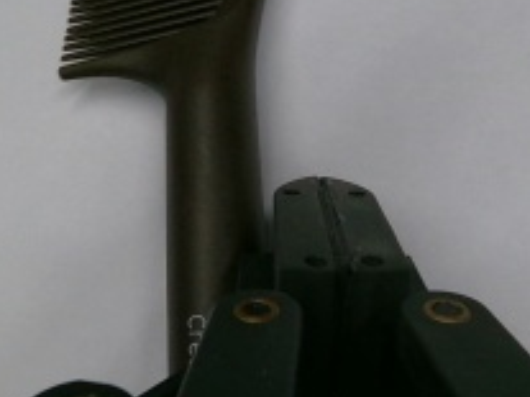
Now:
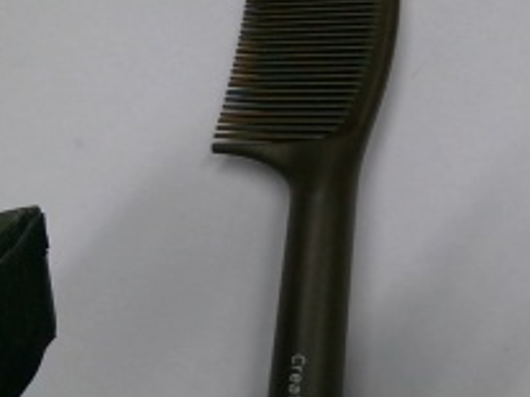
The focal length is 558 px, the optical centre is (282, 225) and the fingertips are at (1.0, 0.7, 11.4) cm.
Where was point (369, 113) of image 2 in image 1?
out of view
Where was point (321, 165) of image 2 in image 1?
[201, 55]
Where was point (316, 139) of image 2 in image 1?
[190, 29]
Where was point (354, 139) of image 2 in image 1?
[239, 18]
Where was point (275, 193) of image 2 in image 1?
[148, 116]
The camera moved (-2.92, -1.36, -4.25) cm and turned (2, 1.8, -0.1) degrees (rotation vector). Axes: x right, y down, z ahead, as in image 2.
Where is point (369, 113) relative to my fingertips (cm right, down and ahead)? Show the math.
Same point in image 1: out of view, so can't triangulate
Estimated depth ≈ 16.4 cm
Right of the camera = (x − centre x) × depth / focal length = (369 − 282) × 16.4 / 558 = 2.6 cm
Down from the camera = (y − centre y) × depth / focal length = (113 − 225) × 16.4 / 558 = -3.3 cm
Offset = (right, down, depth) − fingertips = (2.6, -3.3, 16.4) − (1.0, 0.7, 11.4) = (1.6, -4.0, 5.0) cm
Between the fingers? no
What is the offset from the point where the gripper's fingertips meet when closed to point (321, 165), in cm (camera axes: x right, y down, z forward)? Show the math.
Same point in image 1: (201, 55)
Lens distortion: small
Without the rotation = (201, 55) rotated by (-2, -1.8, 0.1) degrees = (184, 75)
Disparity in x = 184 − 321 = -137 px
Pixels from centre = 184 − 282 = -98 px
Depth = (focal length × move right − pixels from centre × move ahead) / disparity = (558 × (-2.92) − (-98) × (-4.25)) / (-137) = (-1629.36 − 416.5) / (-137) = -2045.86 / (-137) = 14.9 cm
Right of the camera = (x − centre x) × depth / focal length = (321 − 282) × 14.9 / 558 = 1.0 cm
Down from the camera = (y − centre y) × depth / focal length = (165 − 225) × 14.9 / 558 = -1.6 cm
Offset = (right, down, depth) − fingertips = (1.0, -1.6, 14.9) − (1.0, 0.7, 11.4) = (0.0, -2.3, 3.5) cm
Between the fingers? no
